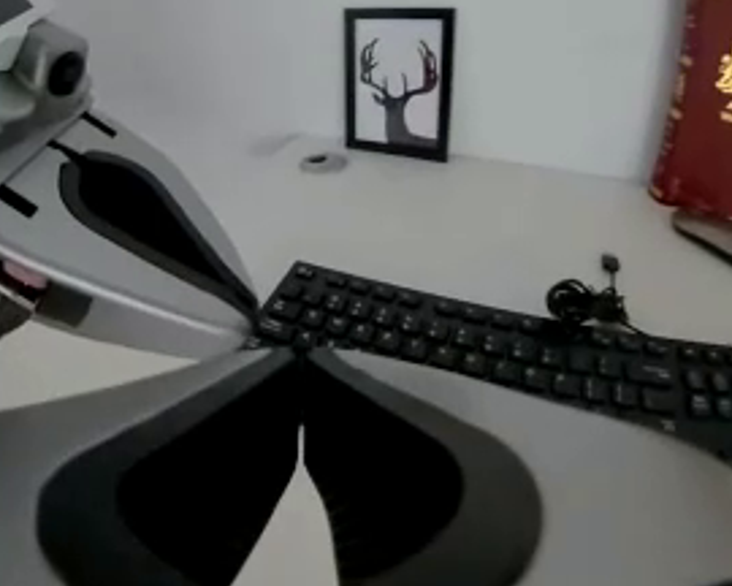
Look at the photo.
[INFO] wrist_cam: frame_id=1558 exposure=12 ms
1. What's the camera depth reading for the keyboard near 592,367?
0.266 meters
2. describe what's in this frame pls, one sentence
Gripper fingers are in front of a white surface with a black keyboard, a coiled black cable, a framed deer picture and a dark red object with gold markings at the right edge.
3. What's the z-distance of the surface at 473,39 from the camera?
0.435 meters
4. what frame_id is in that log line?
The frame_id is 1558.
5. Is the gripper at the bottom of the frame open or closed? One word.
Closed
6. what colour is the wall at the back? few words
White or light grey
